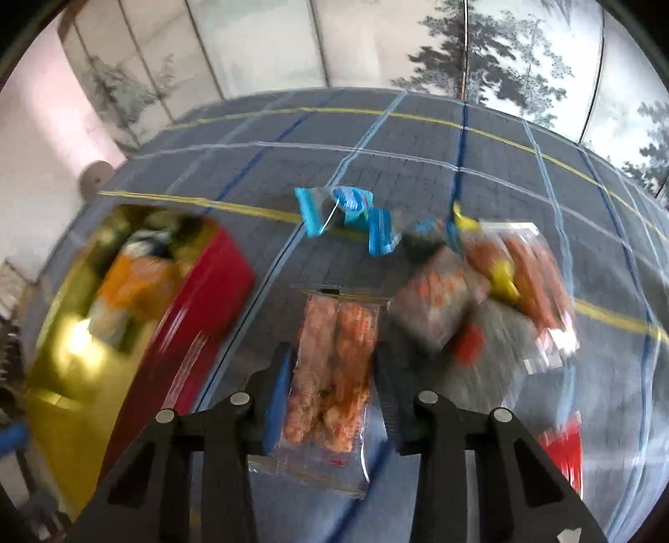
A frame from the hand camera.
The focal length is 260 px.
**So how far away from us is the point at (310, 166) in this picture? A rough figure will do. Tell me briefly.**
Estimated at 216 mm.

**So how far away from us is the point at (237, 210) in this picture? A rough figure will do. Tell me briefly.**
Estimated at 199 mm.

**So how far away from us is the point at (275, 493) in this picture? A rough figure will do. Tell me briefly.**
Estimated at 92 mm.

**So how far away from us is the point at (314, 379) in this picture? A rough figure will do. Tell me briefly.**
Estimated at 104 mm.

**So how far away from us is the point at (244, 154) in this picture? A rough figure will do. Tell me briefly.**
Estimated at 251 mm.

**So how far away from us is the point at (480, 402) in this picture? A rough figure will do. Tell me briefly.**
Estimated at 99 mm.

